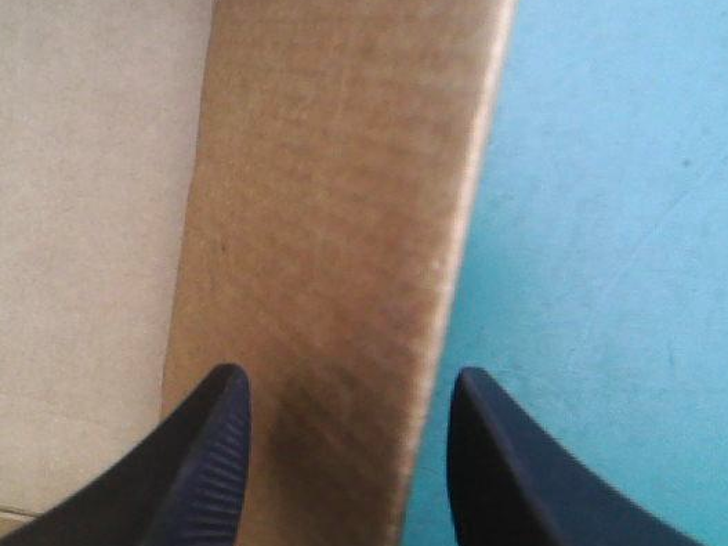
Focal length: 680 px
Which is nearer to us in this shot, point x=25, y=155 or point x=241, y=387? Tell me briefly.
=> Point x=241, y=387.
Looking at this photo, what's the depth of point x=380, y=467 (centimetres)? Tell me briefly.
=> Somewhere near 9.8 cm.
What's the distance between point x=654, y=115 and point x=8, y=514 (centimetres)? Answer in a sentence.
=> That's roughly 22.7 cm.
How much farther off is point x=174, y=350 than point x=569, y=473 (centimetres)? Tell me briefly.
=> 11.0 cm, approximately.
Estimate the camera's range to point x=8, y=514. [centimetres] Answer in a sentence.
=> The depth is 21.9 cm.
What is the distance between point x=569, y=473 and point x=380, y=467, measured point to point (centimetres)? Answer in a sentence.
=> It comes to 2.6 cm.
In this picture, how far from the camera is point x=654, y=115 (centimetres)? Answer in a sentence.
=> The depth is 18.5 cm.
